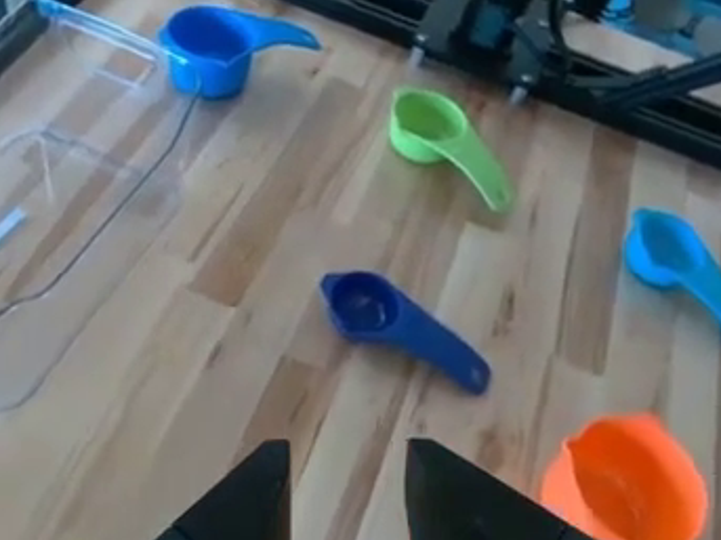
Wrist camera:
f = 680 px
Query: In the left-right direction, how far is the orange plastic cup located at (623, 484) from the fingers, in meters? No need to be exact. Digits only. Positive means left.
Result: -0.20
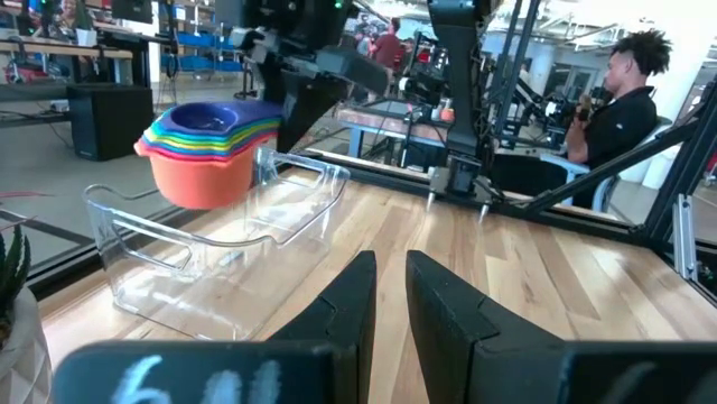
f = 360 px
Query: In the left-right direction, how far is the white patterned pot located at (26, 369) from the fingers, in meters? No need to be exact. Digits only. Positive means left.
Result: 0.14
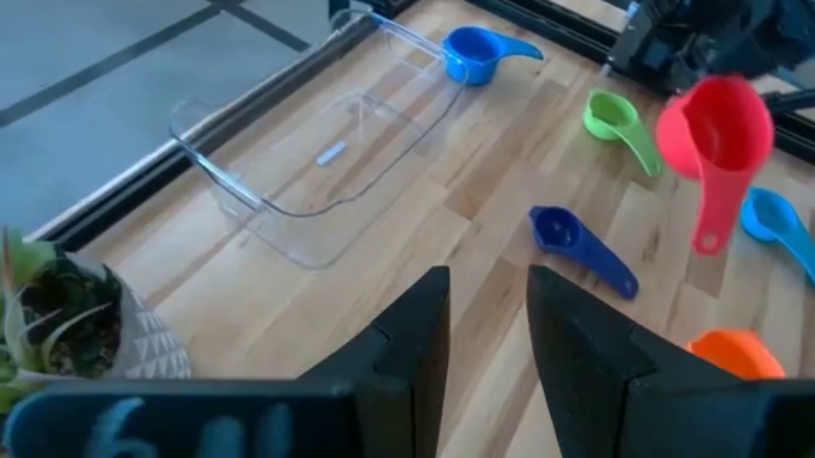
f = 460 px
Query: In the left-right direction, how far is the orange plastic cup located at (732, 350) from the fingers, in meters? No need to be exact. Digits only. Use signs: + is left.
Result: -0.24
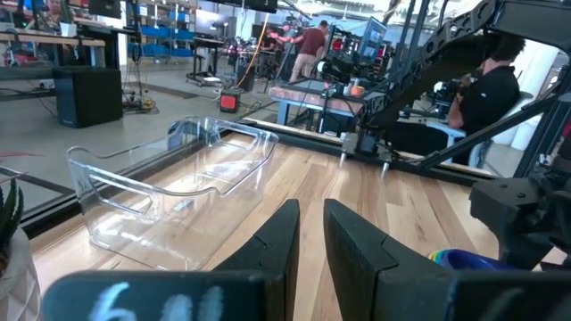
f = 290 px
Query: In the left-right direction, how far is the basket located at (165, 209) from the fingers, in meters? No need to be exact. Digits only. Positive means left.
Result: 0.13
